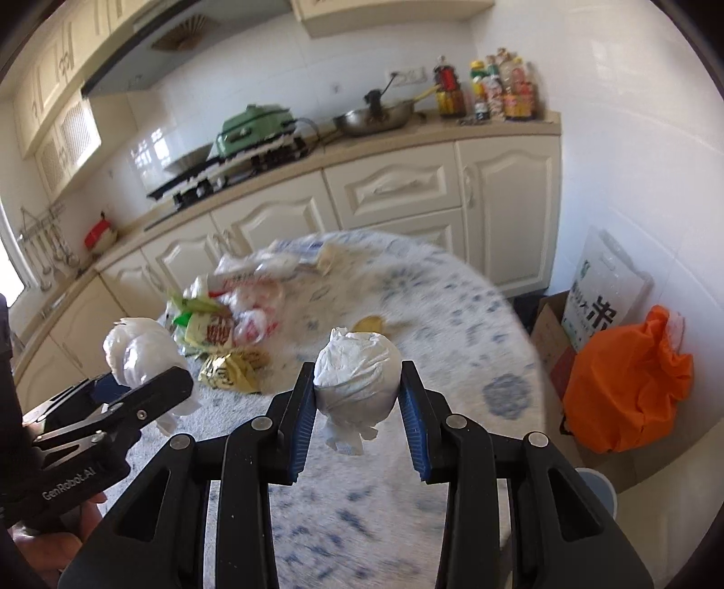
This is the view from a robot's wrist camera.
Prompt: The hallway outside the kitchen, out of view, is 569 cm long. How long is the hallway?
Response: 569 cm

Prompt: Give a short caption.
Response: Gripper holding white bundle in kitchen

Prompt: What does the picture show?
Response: A black gripper holds a crumpled white bundle above a patterned table in a kitchen with cream cabinets, with snack packets on the table and bags by the wall.

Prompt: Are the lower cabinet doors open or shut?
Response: The lower cabinet doors are shut.

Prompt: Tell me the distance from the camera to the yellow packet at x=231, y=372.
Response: 22.4 centimetres.

